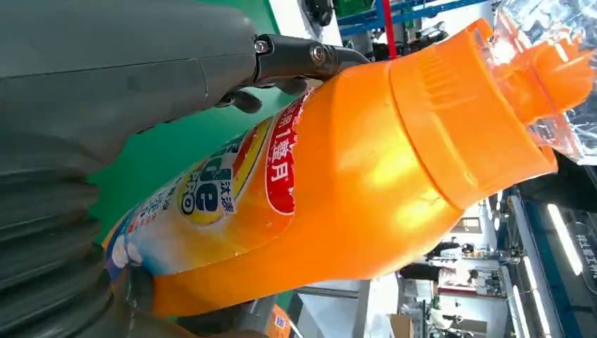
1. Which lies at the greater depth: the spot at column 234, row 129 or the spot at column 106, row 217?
the spot at column 234, row 129
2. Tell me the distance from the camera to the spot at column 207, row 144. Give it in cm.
51.1 centimetres
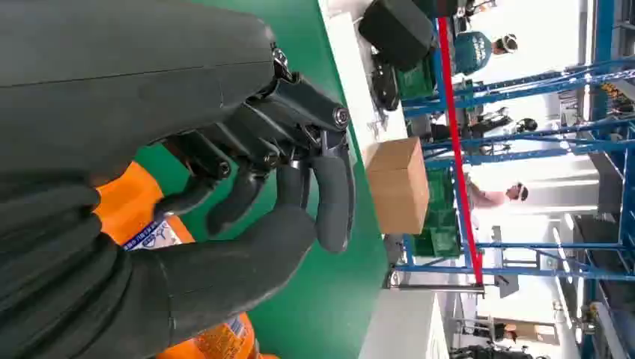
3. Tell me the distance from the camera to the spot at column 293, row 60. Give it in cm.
62.4 centimetres
